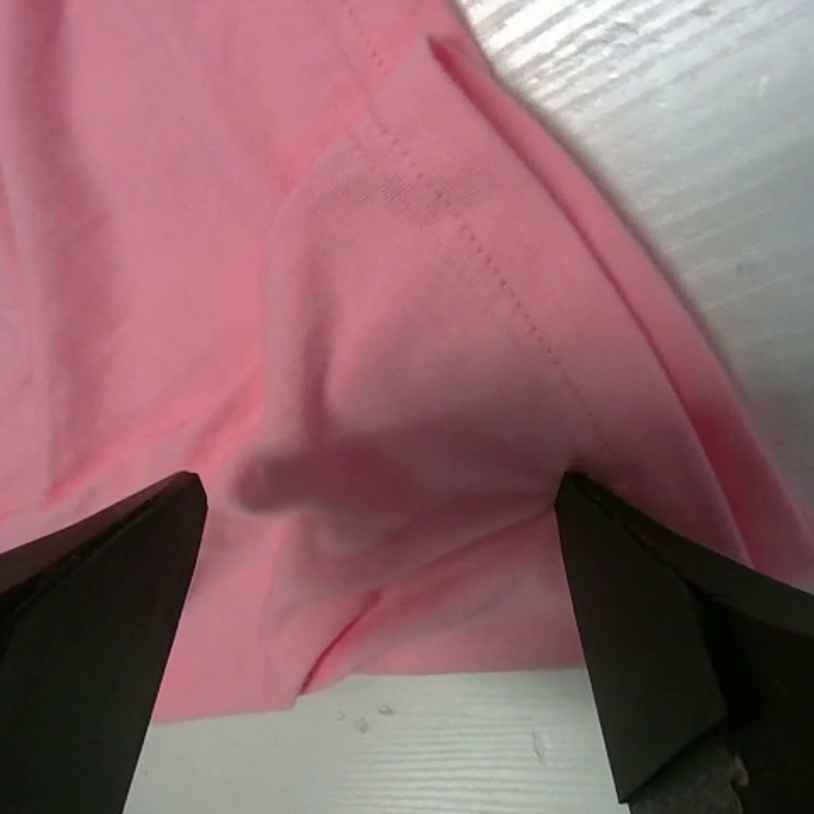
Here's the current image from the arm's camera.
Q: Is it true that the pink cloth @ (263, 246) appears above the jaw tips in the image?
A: yes
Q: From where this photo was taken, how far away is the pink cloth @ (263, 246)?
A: 157 mm
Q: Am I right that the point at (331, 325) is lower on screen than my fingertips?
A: no
